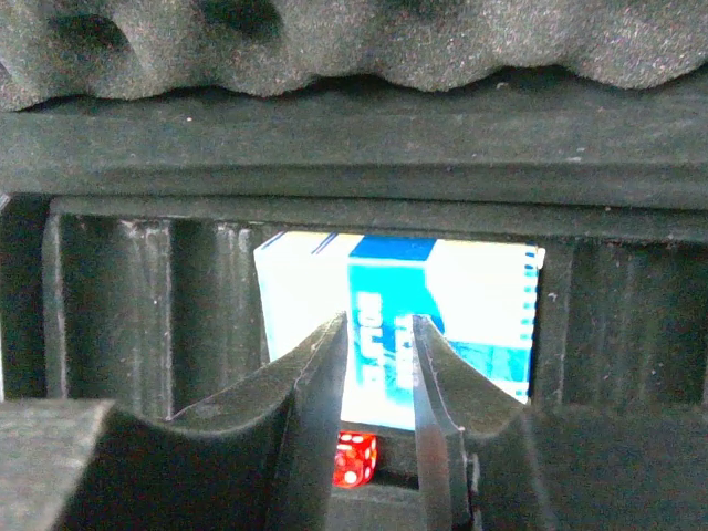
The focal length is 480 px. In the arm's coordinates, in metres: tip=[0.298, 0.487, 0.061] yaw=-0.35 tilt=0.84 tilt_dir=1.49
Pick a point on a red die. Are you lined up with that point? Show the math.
Red die: pixel (355, 457)
Spot straight below the gripper: (391, 315)
Gap right in the picture ≈ -0.017 m
Gap up in the picture ≈ -0.056 m
Picture right, in the arm's axes = (cos(yaw), sin(yaw)) = (cos(-0.35), sin(-0.35)) = (0.939, -0.343)
Picture up, in the arm's axes = (-sin(yaw), cos(yaw)) = (0.343, 0.939)
Move = gap right · picture right + gap up · picture up = -0.017 · (0.939, -0.343) + (-0.056) · (0.343, 0.939) = (-0.035, -0.047) m
New position = tip + move = (0.298, 0.487) + (-0.035, -0.047) = (0.263, 0.440) m
Distance to move = √((-0.035)² + (-0.047)²) = 0.059 m
Lined up (within 0.02 m)? 0.059 ≥ 0.02, so no
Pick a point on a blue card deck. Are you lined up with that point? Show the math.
Blue card deck: pixel (472, 299)
Spot straight below the gripper: (391, 315)
Gap right in the picture ≈ 0.027 m
Gap up in the picture ≈ 0.007 m
Picture right, in the arm's axes = (cos(yaw), sin(yaw)) = (cos(-0.35), sin(-0.35)) = (0.939, -0.343)
Picture up, in the arm's axes = (-sin(yaw), cos(yaw)) = (0.343, 0.939)
Move = gap right · picture right + gap up · picture up = 0.027 · (0.939, -0.343) + 0.007 · (0.343, 0.939) = (0.028, -0.003) m
New position = tip + move = (0.298, 0.487) + (0.028, -0.003) = (0.326, 0.484) m
Distance to move = √(0.028² + (-0.003)²) = 0.028 m
Lined up (within 0.02 m)? 0.028 ≥ 0.02, so no
